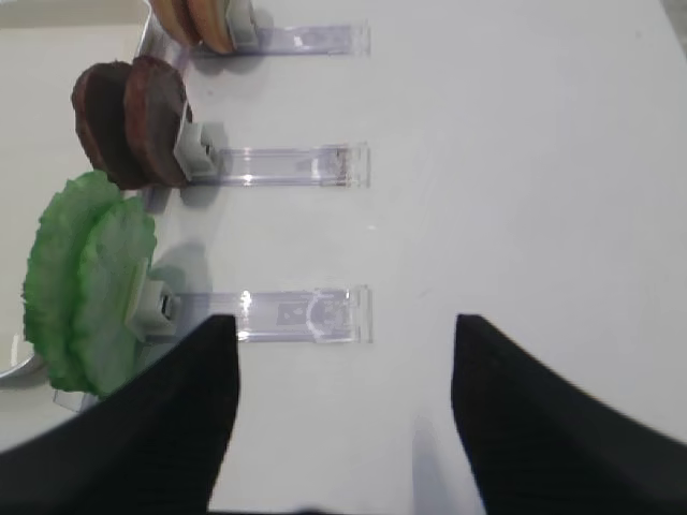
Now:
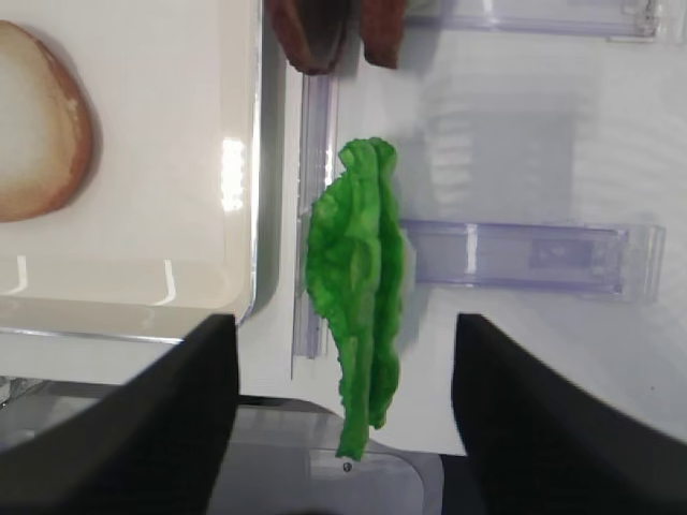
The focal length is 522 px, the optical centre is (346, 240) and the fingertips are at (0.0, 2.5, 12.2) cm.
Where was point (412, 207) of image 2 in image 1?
[191, 286]
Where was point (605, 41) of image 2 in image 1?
[320, 187]
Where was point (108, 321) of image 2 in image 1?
out of view
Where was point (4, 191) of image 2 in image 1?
out of view
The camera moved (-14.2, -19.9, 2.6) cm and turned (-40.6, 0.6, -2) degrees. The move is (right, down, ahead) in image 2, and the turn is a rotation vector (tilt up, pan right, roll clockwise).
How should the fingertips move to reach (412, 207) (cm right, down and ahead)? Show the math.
Same point in image 1: (191, 286)
Lens distortion: small
Without the rotation = (191, 286) rotated by (40.6, -0.6, 2) degrees = (154, -142)
Disparity in y = -142 − 207 = -349 px
Pixels from centre = -142 − 240 = -382 px
Depth = (focal length × move down − pixels from centre × move ahead) / disparity = (522 × (-19.9) − (-382) × 2.6) / (-349) = (-10387.8 − (-993.2)) / (-349) = -9394.6 / (-349) = 26.9 cm
Right of the camera = (x − centre x) × depth / focal length = (412 − 346) × 26.9 / 522 = 3.4 cm
Down from the camera = (y − centre y) × depth / focal length = (207 − 240) × 26.9 / 522 = -1.7 cm
Offset = (right, down, depth) − fingertips = (3.4, -1.7, 26.9) − (0.0, 2.5, 12.2) = (3.4, -4.2, 14.7) cm
Would closing now pinch that exact spot? no
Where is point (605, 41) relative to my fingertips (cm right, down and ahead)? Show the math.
Same point in image 1: (320, 187)
Lens distortion: small
Without the rotation = (320, 187) rotated by (40.6, -0.6, 2) degrees = (313, -310)
Disparity in y = -310 − 41 = -351 px
Pixels from centre = -310 − 240 = -550 px
Depth = (focal length × move down − pixels from centre × move ahead) / disparity = (522 × (-19.9) − (-550) × 2.6) / (-351) = (-10387.8 − (-1430)) / (-351) = -8957.8 / (-351) = 25.5 cm
Right of the camera = (x − centre x) × depth / focal length = (605 − 346) × 25.5 / 522 = 12.7 cm
Down from the camera = (y − centre y) × depth / focal length = (41 − 240) × 25.5 / 522 = -9.7 cm
Offset = (right, down, depth) − fingertips = (12.7, -9.7, 25.5) − (0.0, 2.5, 12.2) = (12.7, -12.2, 13.3) cm
Would closing now pinch that exact spot? no
